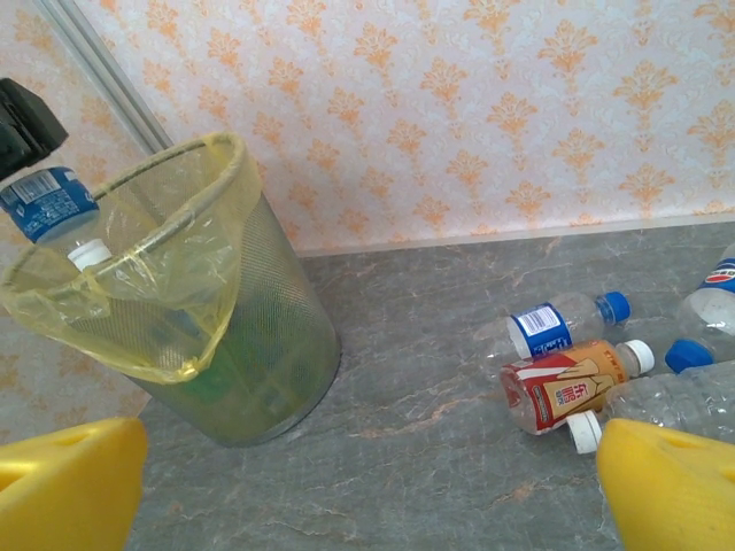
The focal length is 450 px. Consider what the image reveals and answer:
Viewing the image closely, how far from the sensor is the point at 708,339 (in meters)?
0.378

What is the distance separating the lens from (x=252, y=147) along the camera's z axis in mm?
728

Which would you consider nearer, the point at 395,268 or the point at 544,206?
the point at 544,206

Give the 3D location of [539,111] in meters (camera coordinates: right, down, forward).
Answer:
(0.202, -0.194, 0.541)

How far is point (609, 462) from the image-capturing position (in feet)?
0.295

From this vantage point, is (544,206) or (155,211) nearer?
(155,211)

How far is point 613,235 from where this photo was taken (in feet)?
1.830

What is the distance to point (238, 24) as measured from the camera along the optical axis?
591 mm

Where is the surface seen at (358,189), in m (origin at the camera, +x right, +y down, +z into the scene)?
(-0.021, -0.130, 0.713)

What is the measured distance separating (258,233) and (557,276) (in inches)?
13.94

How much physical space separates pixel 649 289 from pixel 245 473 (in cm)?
48.7

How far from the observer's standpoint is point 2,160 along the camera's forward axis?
1.038ft

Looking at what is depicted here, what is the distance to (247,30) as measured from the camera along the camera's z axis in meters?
0.592

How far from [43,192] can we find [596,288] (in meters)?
0.536

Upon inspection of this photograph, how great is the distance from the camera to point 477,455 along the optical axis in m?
0.416

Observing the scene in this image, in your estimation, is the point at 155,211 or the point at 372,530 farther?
the point at 155,211

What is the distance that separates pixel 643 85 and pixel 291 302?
450 millimetres

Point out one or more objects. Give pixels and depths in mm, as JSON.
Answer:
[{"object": "red-orange labelled bottle", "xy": [569, 385], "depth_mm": 372}]
